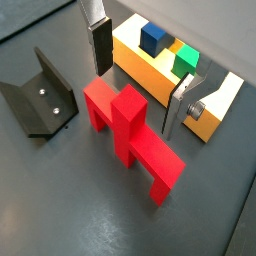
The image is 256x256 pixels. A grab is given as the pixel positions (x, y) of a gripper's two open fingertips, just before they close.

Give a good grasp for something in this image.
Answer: [[105, 145], [148, 100]]

